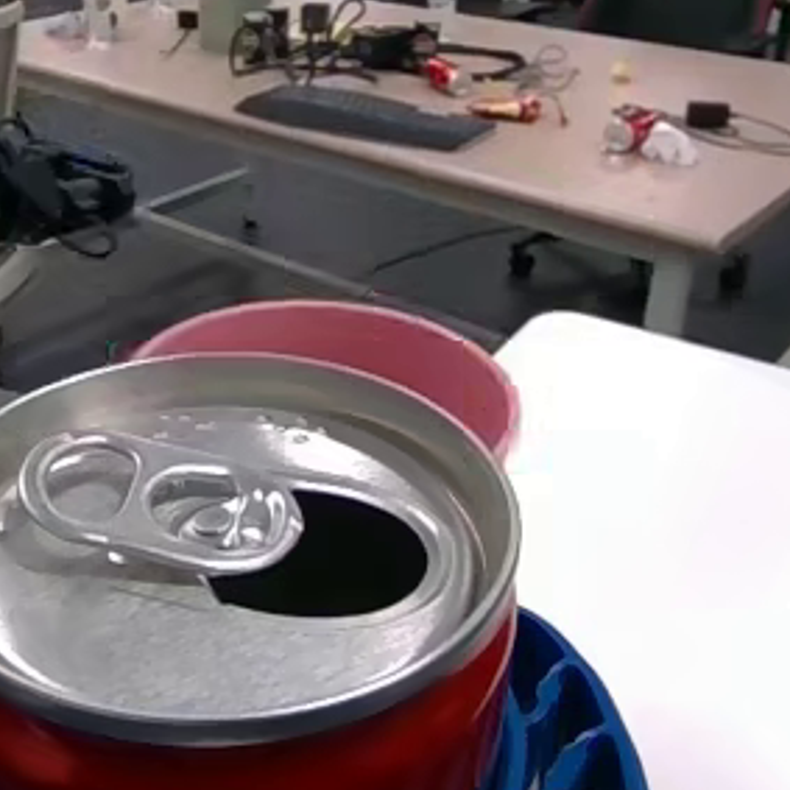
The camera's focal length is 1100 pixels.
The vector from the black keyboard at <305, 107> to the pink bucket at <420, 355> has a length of 146.6 centimeters.
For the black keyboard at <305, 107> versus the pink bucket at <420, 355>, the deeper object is the black keyboard.
